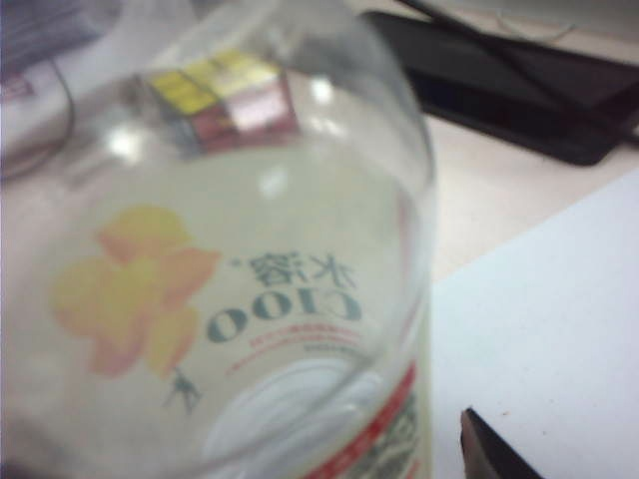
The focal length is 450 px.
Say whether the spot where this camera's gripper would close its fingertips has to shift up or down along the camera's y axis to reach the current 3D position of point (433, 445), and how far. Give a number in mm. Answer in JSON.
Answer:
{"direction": "down", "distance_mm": 29}

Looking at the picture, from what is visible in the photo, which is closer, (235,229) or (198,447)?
(198,447)

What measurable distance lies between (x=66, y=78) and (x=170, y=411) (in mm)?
279

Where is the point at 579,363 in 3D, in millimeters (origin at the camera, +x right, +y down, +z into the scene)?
(87, 43, 156)

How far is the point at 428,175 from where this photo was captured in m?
0.242

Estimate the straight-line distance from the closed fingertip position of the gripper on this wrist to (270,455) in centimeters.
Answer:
5.0

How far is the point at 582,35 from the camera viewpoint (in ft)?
1.092

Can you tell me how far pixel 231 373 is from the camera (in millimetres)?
162

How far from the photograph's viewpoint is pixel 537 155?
24.1 centimetres

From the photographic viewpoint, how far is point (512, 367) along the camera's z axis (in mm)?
159

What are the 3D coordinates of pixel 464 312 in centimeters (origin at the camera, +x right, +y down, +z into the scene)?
(5.5, 2.9, 17.8)

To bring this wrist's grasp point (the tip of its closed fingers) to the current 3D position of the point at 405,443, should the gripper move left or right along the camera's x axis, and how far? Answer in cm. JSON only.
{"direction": "right", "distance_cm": 3.3}

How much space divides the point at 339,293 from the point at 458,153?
0.388 feet

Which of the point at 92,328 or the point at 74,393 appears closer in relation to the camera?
the point at 74,393

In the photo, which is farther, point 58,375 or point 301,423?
point 58,375

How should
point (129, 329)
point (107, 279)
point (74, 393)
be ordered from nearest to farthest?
1. point (74, 393)
2. point (129, 329)
3. point (107, 279)

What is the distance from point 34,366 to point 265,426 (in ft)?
0.339

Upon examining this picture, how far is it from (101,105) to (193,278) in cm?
18.5

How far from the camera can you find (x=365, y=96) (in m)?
0.290

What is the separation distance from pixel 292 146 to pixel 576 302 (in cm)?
16.3

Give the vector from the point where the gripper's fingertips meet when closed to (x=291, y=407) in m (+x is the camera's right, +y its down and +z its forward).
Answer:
(-0.002, 0.018, 0.053)

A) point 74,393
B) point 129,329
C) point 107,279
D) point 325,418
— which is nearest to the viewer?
point 325,418

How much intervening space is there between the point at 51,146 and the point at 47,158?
0.45 inches

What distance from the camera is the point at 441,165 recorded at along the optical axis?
9.73 inches

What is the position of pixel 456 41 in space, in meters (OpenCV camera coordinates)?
(0.098, -0.146, 0.339)

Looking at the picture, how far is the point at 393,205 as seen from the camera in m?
0.225

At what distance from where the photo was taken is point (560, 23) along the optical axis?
34.7 centimetres
